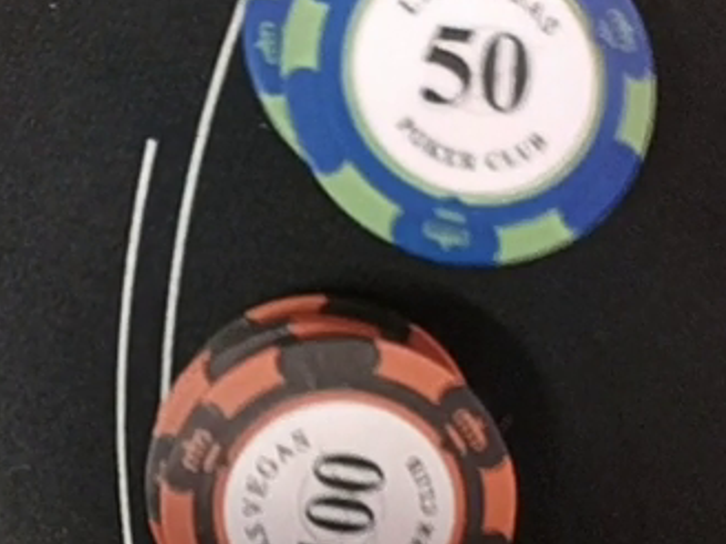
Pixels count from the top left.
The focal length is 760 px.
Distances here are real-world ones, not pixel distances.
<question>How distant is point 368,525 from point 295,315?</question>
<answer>0.025 metres</answer>
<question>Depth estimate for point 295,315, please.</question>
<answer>0.086 metres</answer>
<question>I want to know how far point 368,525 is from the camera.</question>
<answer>0.080 metres</answer>
